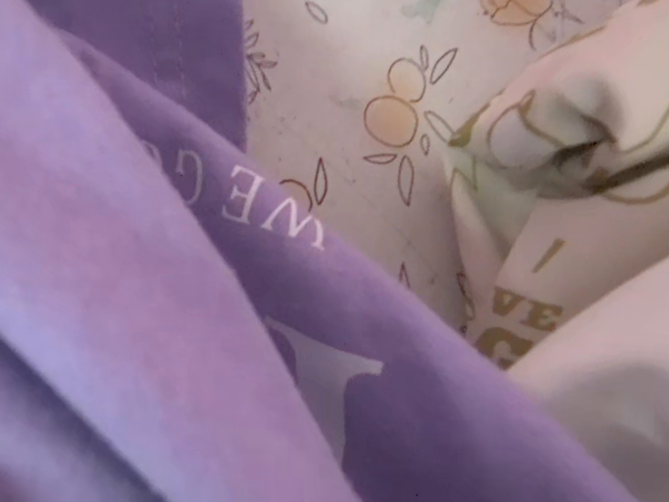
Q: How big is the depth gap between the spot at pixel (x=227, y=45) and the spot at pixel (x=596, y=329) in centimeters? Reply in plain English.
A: 2.6 cm more distance.
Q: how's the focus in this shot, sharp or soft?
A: It's fairly soft overall, with the nearest fabric folds blurry.
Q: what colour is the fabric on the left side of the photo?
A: It's purple, looking lighter lavender where it folds over at the far left.
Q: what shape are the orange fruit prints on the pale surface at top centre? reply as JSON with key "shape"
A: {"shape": "round"}
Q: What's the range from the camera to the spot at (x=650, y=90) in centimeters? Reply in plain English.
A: Close to 11.0 cm.
